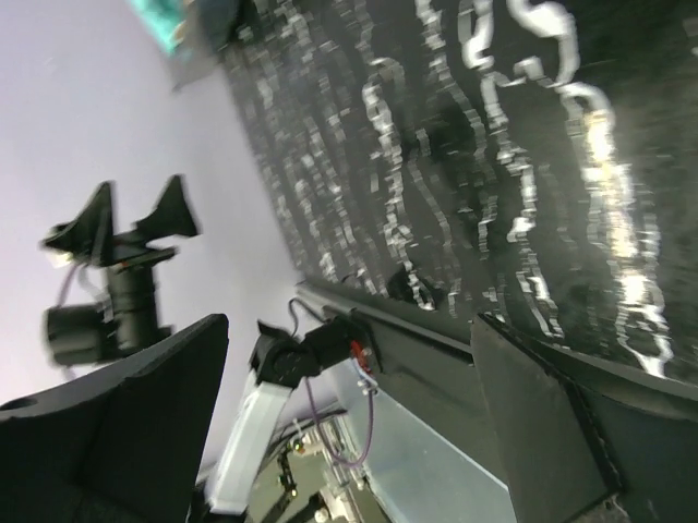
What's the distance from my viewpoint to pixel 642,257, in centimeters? 18.5
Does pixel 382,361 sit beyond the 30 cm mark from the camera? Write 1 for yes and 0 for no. 1
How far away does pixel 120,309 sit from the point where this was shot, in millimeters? 495
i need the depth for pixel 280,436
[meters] 0.918
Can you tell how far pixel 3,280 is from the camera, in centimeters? 74.2
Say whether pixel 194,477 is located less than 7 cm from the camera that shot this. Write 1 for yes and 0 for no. 0
